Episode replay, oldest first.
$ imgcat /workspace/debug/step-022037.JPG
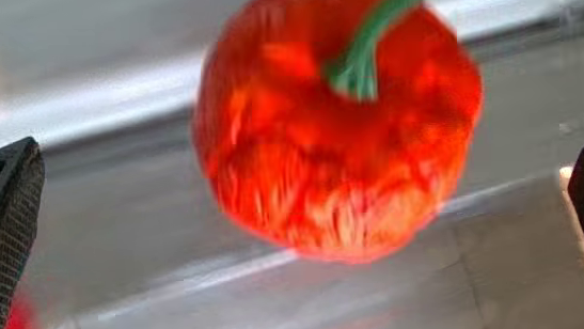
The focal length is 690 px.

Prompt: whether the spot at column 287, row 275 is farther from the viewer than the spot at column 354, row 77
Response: Yes

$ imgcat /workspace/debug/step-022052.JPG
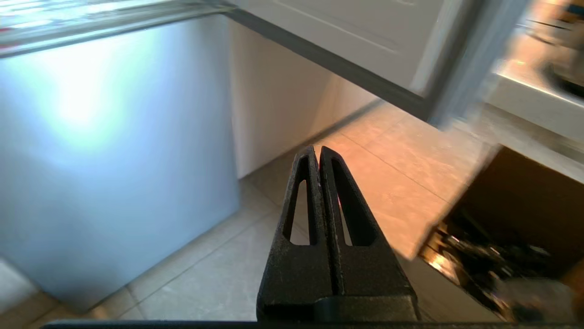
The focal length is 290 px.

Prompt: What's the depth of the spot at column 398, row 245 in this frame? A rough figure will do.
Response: It's 1150mm away.

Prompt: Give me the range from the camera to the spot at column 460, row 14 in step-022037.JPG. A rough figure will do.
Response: Around 275mm.

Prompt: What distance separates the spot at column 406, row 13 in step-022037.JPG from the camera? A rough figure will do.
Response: It's roughly 175mm from the lens.

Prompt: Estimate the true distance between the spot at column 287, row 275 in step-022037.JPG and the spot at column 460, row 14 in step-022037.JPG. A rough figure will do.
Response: My estimate is 122mm.

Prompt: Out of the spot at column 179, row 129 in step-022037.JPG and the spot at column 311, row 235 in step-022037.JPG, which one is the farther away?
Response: The spot at column 179, row 129 in step-022037.JPG sits farther back.

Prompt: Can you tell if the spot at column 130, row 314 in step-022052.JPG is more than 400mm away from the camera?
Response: Yes

